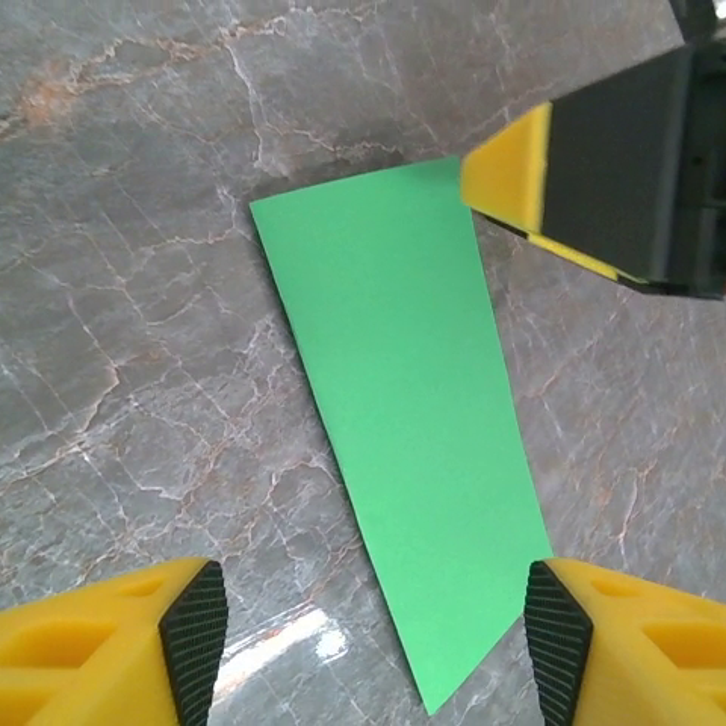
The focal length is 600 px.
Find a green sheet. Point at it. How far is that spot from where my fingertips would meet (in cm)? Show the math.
Where the fingertips would meet: at (375, 584), depth ≈ 9.4 cm
Green sheet: at (372, 256), depth ≈ 21.8 cm
Forward = object depth - fingertip depth = 21.8 - 9.4 = 12.4 cm
Right of the fingertips ≈ 0.1 cm
Down from the fingertips ≈ -7.4 cm
Total distance = sqrt(forward^2 + right^2 + down^2) = sqrt(12.4^2 + 0.1^2 + (-7.4)^2) = 14.4 cm
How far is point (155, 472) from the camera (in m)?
0.166
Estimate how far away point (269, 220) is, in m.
0.193
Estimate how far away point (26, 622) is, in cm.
6.9
